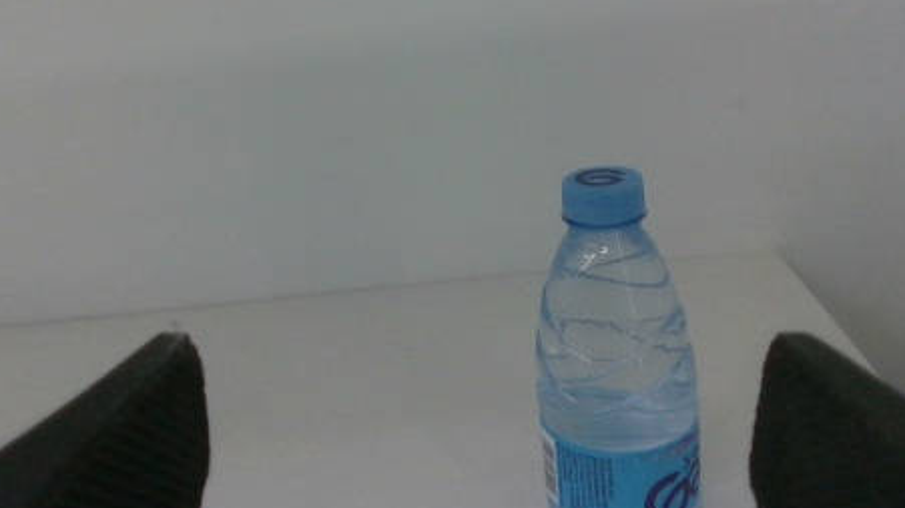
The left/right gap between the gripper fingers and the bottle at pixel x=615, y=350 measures 6.5 cm right.
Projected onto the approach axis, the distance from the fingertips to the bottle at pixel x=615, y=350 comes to 20.5 cm.
